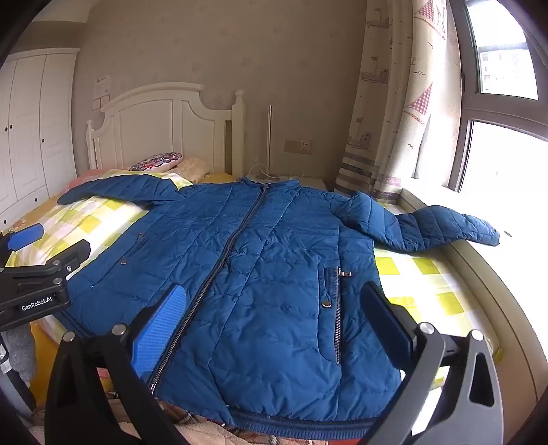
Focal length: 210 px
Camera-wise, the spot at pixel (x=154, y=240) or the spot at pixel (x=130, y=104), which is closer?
The spot at pixel (x=154, y=240)
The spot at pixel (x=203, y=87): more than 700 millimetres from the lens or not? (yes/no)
Yes
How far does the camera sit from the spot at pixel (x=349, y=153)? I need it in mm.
1014 millimetres
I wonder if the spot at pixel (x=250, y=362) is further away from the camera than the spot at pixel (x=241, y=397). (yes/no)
Yes
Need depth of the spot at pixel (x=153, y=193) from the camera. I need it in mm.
543 millimetres
